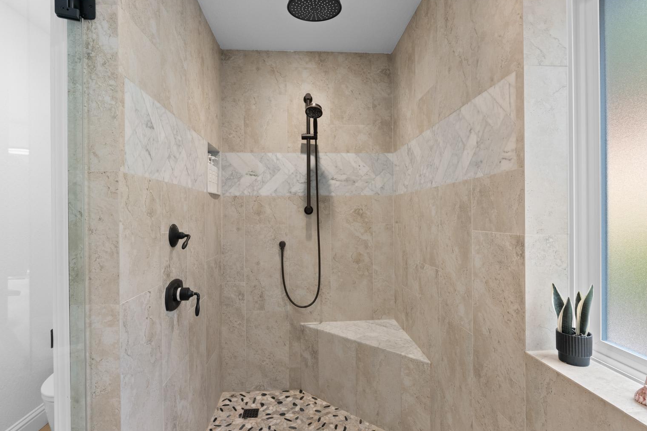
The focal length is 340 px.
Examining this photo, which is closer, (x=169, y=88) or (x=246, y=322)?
(x=169, y=88)

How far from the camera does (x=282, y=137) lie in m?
2.57

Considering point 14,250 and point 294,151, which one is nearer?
point 14,250

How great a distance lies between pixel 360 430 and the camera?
6.78 feet

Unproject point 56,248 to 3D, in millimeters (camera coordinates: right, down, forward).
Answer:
(-792, 99, 986)

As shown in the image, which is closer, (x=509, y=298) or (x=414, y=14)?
(x=509, y=298)

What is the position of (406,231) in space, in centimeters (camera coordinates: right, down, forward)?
(56, 11, 232)

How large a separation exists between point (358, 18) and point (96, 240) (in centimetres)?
196

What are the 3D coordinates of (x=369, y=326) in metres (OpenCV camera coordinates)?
(0.34, 0.82, 2.50)

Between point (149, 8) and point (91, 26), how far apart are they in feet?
1.08

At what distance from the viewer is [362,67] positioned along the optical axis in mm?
2625

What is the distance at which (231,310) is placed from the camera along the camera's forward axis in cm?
252

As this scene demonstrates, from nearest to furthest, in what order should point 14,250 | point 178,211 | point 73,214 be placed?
point 14,250 < point 73,214 < point 178,211

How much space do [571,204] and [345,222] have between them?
1610 mm

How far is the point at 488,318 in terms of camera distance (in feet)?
4.35

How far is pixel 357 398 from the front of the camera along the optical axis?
2217mm

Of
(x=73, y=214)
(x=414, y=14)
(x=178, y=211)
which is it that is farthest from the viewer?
(x=414, y=14)

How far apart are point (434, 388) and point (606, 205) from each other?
127 centimetres

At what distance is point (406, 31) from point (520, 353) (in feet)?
6.74

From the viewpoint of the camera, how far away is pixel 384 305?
2.62 metres

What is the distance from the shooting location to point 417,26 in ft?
6.77

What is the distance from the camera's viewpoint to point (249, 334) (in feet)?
8.29

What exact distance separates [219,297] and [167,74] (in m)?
1.57
